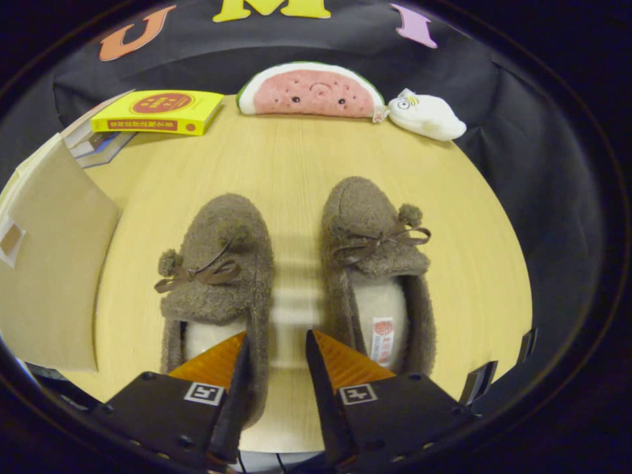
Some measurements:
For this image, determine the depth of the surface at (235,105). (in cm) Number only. 38.7
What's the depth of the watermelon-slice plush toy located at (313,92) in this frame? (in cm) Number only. 31.0
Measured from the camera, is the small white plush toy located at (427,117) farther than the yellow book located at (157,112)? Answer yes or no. yes
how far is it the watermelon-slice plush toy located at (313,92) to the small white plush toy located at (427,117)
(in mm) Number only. 258
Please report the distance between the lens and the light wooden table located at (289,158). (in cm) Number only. 28.5
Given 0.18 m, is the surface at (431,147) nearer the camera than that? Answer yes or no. no
